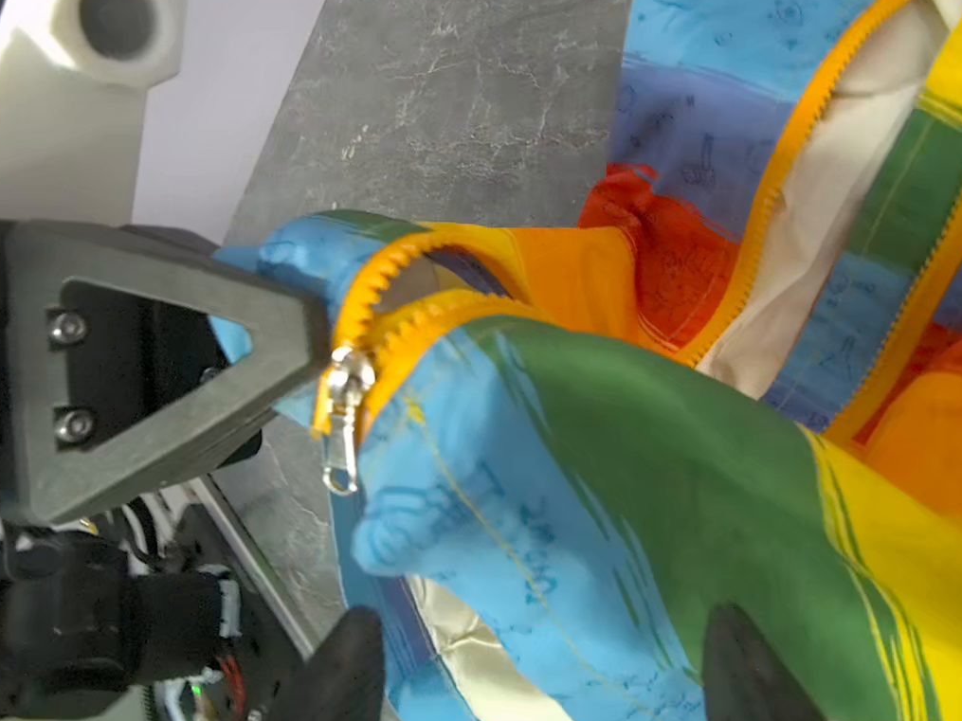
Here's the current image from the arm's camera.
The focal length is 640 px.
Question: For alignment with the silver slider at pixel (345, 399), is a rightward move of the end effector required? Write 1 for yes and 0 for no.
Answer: 0

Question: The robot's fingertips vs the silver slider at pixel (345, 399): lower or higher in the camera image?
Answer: lower

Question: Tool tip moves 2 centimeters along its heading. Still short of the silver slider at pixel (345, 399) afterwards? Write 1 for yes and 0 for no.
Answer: 1

